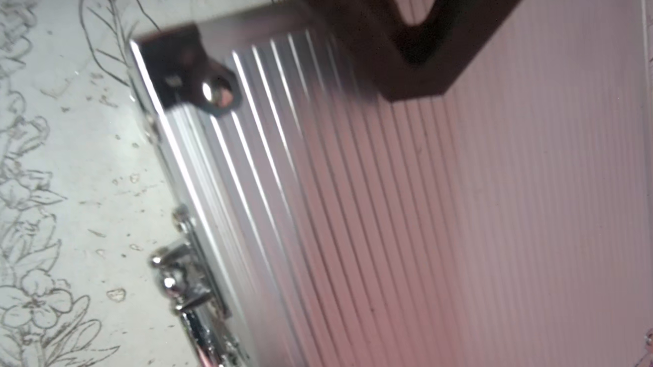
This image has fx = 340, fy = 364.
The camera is 14.4 centimeters above the table.
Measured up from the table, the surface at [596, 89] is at 6.3 centimeters.
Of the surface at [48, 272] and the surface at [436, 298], the surface at [48, 272] is lower.
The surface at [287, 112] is 6.4 centimeters above the table.
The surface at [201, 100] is 6.4 centimeters above the table.
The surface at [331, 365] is 6.5 centimeters above the table.
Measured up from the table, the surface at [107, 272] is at 0.0 centimeters.
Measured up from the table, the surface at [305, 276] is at 6.4 centimeters.
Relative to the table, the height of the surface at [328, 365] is 6.5 centimeters.
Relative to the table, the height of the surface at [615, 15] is 6.3 centimeters.
